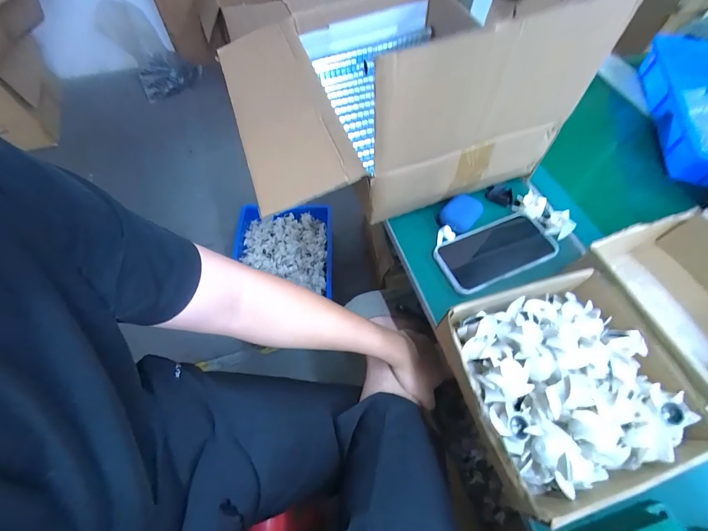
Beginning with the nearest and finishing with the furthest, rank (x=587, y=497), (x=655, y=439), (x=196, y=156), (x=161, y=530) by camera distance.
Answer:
(x=587, y=497) < (x=655, y=439) < (x=161, y=530) < (x=196, y=156)

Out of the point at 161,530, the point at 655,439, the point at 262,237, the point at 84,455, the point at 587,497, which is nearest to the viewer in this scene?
the point at 84,455

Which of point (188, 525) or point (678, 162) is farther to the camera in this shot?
point (678, 162)

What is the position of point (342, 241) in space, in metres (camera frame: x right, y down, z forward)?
(-0.049, -0.105, 1.355)

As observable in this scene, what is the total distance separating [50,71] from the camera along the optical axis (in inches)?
68.53

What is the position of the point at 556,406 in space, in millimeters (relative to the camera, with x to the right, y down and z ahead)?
(188, 131, 292)

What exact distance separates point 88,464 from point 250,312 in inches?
7.07

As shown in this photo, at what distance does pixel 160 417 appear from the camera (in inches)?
16.37

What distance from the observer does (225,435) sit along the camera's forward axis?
16.79 inches

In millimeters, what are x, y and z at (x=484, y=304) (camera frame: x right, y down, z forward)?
(147, 44, 354)

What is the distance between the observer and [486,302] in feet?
1.150

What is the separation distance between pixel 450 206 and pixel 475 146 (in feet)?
0.333

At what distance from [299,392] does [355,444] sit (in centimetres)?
12.9

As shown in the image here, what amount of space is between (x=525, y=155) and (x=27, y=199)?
52.3 centimetres

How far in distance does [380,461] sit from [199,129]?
1.755m

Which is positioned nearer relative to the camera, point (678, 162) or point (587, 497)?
point (587, 497)

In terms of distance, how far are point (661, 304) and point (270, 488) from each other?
1.953 feet

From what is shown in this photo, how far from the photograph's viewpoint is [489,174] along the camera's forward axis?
1.488 feet

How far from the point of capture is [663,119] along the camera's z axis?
61.0 centimetres

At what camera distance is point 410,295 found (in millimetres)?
612

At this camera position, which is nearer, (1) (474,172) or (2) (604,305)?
(2) (604,305)

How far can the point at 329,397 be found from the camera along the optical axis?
508mm

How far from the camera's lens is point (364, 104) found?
21.22 inches
